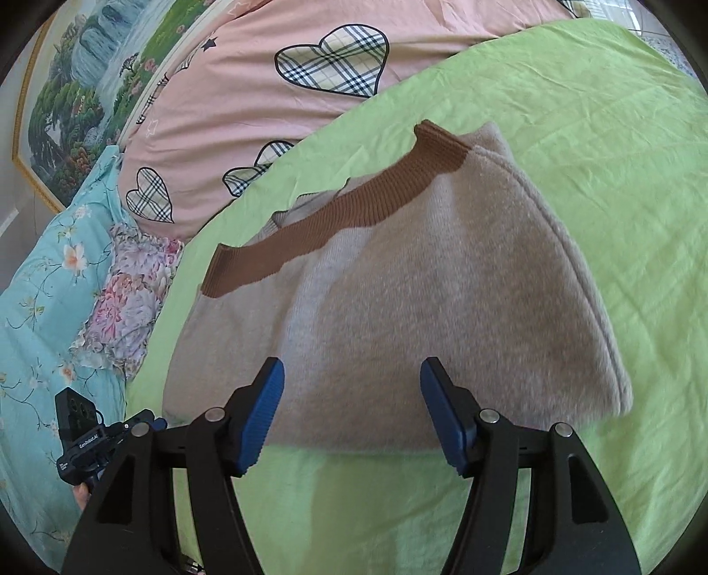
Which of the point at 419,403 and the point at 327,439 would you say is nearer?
the point at 419,403

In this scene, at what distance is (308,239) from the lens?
289 mm

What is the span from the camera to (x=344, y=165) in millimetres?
381

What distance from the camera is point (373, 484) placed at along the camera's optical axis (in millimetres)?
120

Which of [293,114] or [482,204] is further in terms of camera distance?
[293,114]

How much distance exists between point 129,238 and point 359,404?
878 mm

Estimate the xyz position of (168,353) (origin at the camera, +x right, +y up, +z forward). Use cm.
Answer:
(-36.2, -12.1, 44.6)

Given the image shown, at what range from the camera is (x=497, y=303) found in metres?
0.124

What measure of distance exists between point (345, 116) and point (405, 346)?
0.457 meters

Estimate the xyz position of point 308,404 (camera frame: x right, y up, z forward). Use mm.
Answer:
(-29, -76, 172)

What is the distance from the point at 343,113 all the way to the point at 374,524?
570 mm

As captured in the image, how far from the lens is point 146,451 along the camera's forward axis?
53mm

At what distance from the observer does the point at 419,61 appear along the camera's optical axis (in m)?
0.352

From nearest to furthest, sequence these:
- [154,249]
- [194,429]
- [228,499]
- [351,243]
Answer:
[228,499]
[194,429]
[351,243]
[154,249]

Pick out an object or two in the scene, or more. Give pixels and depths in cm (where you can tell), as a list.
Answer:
- turquoise floral bedding (40, 283)
- folded grey garment (398, 310): 16.2 cm
- green sheet (620, 133)

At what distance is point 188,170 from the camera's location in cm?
51.7

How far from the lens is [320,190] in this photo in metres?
0.384

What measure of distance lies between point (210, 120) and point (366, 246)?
19.24 inches
